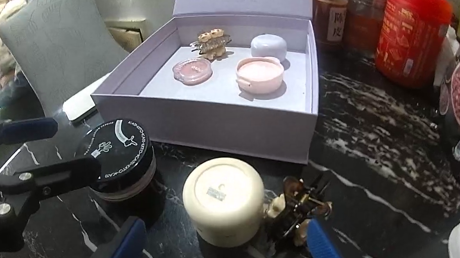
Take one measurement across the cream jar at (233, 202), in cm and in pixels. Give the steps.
Physical size ~ 5.0 cm
Edge pixels: (183, 202), (263, 202)
Apparent size = 263 - 183 = 80 px
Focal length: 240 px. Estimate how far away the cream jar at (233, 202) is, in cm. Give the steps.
Depth = focal length * physical size / apparent size = 240 * 5.0 / 80 = 15.0 cm
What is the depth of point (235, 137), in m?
0.211
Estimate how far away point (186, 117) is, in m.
0.208
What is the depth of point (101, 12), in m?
0.935
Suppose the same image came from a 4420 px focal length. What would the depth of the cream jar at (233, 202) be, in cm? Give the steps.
Depth = focal length * physical size / apparent size = 4420 * 5.0 / 80 = 276.2 cm
